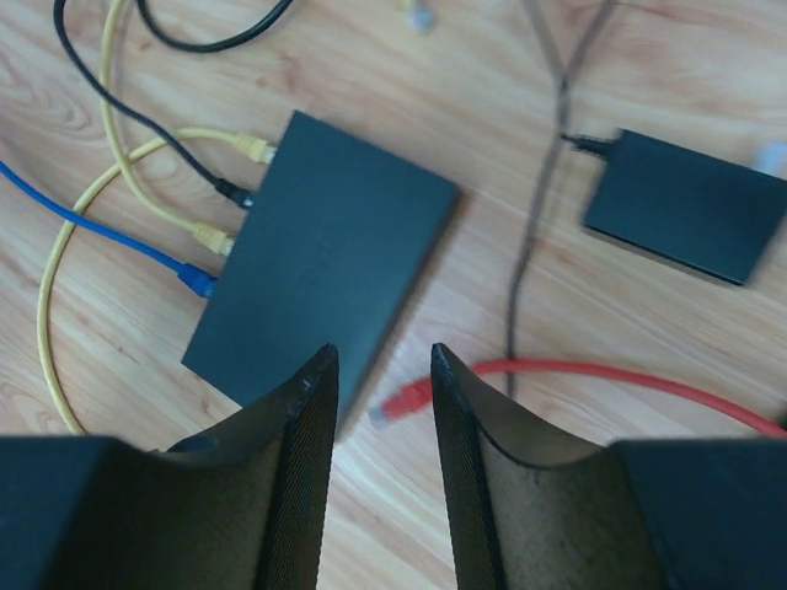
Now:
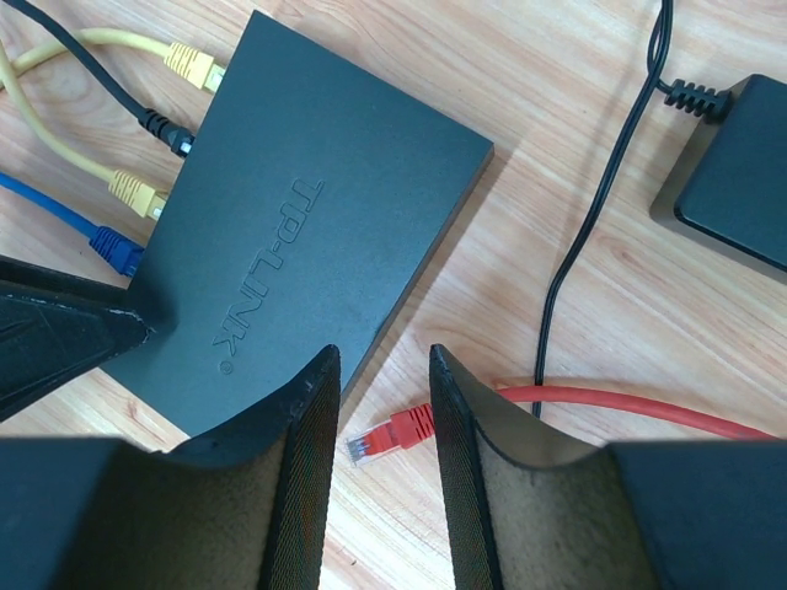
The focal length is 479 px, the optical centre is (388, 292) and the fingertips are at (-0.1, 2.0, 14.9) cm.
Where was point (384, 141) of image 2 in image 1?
[383, 190]
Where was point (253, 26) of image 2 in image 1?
[293, 120]
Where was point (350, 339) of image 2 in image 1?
[364, 334]
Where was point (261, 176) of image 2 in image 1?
[300, 220]
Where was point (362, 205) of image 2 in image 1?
[370, 235]
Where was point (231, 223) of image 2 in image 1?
[280, 253]
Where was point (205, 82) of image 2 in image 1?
[261, 158]
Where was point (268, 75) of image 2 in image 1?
[304, 150]
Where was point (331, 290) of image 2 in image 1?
[351, 297]
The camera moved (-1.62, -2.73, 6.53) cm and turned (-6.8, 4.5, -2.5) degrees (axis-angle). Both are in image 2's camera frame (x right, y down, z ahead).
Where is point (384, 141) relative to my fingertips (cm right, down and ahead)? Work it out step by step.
Same point in image 1: (383, 190)
Lens distortion: small
Without the rotation = (383, 190) rotated by (6.8, -4.5, 2.5) degrees = (350, 127)
Disparity in x = 350 - 384 = -34 px
Pixels from centre = 350 - 388 = -38 px
Depth = (focal length × move right - pixels from centre × move ahead) / disparity = (479 × (-1.62) - (-38) × 6.53) / (-34) = (-775.98 - (-248.14)) / (-34) = -527.84 / (-34) = 15.5 cm
Right of the camera = (x - centre x) × depth / focal length = (384 - 388) × 15.5 / 479 = -0.1 cm
Down from the camera = (y - centre y) × depth / focal length = (141 - 292) × 15.5 / 479 = -4.9 cm
From the fingertips = (right, down, depth) - fingertips = (-0.1, -4.9, 15.5) - (-0.1, 2.0, 14.9) = (0.0, -6.9, 0.6) cm
Between the fingers? no
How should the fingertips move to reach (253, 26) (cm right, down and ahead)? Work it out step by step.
Same point in image 1: (293, 120)
Lens distortion: small, but the point shifts too little to triangulate reliably
Depth ≈ 16.7 cm
Right of the camera = (x - centre x) × depth / focal length = (253 - 388) × 16.7 / 479 = -4.7 cm
Down from the camera = (y - centre y) × depth / focal length = (26 - 292) × 16.7 / 479 = -9.3 cm
From the fingertips = (right, down, depth) - fingertips = (-4.7, -9.3, 16.7) - (-0.1, 2.0, 14.9) = (-4.6, -11.3, 1.8) cm
Between the fingers? no
